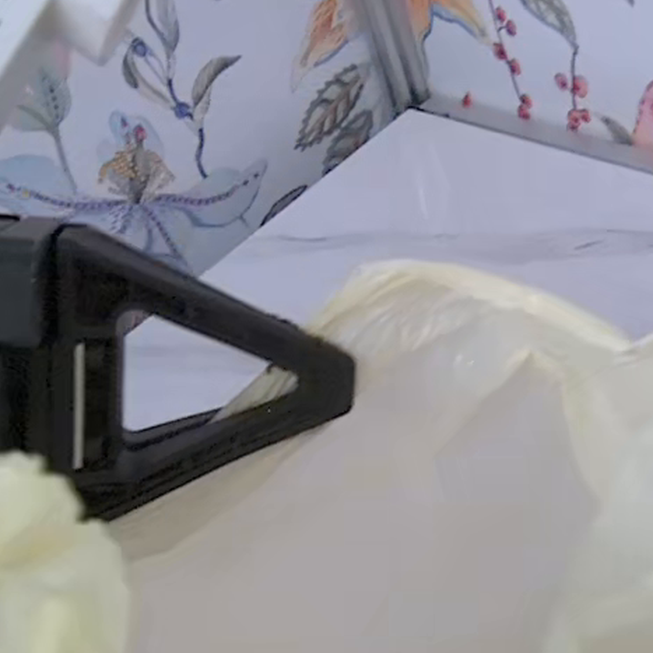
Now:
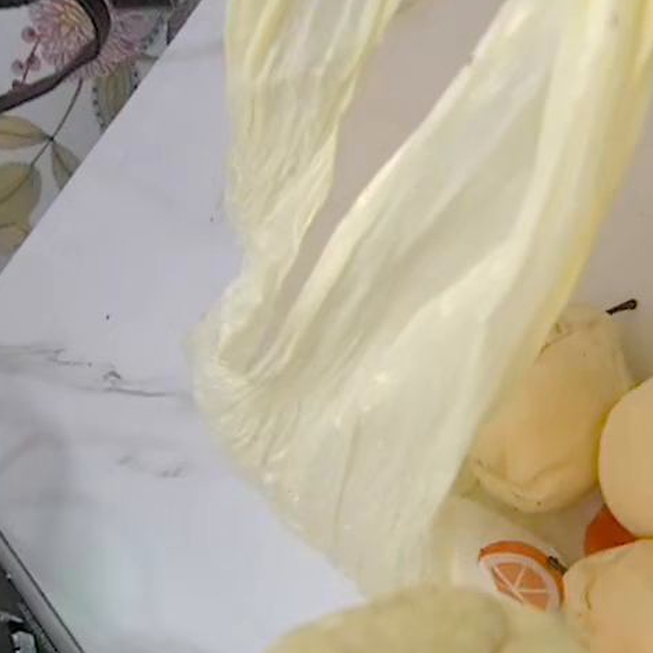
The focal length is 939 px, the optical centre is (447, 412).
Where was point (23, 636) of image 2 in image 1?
out of view
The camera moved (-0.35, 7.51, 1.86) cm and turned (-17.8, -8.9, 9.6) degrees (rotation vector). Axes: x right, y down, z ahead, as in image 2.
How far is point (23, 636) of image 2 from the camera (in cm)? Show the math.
Same point in image 1: out of view, so can't triangulate
Estimated depth ≈ 49.2 cm
